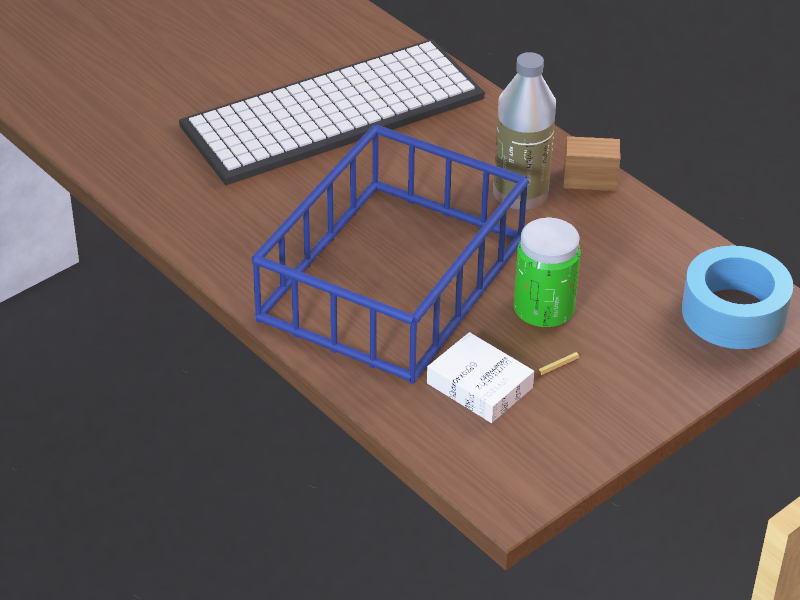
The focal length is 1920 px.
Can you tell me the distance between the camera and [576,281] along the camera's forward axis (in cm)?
207.6

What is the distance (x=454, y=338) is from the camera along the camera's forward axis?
208.7cm

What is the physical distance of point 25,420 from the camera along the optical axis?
9.619ft

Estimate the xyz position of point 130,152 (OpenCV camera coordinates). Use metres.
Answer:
(-0.325, -0.178, 2.317)

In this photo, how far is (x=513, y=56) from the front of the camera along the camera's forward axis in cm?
364.3

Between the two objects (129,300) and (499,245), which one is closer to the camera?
(499,245)

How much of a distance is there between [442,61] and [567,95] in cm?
115.4

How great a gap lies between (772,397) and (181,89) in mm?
1111

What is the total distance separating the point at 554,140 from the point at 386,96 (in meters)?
0.22

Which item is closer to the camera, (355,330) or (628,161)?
(355,330)

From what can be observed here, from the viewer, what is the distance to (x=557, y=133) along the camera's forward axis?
235.5cm

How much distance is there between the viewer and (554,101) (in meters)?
2.18

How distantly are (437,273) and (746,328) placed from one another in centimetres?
35.1

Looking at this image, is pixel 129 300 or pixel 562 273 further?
pixel 129 300

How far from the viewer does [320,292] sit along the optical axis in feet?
7.01

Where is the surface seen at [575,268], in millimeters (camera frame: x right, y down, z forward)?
(188, -34, 2055)

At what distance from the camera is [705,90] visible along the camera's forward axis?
3572 millimetres

